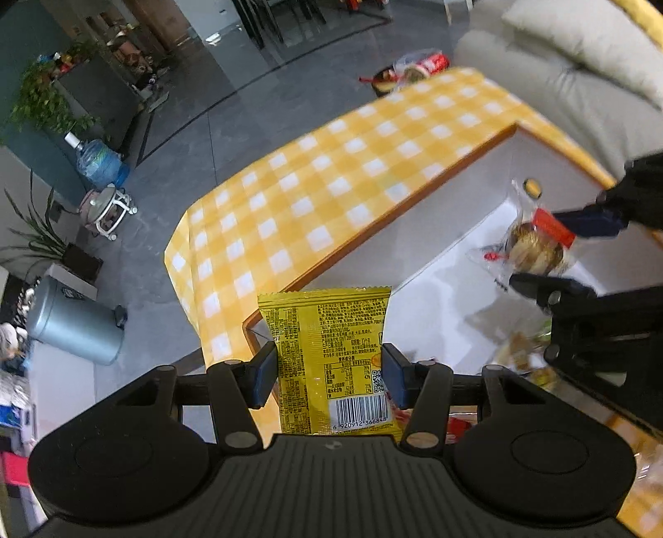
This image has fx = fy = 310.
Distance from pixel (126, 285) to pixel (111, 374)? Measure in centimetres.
40.6 centimetres.
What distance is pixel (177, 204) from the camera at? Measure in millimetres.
1285 millimetres.
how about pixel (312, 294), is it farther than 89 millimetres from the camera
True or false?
True.
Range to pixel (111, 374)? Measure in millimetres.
970 millimetres.
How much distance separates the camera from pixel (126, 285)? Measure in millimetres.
1163 millimetres.
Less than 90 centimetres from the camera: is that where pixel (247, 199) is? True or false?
True.
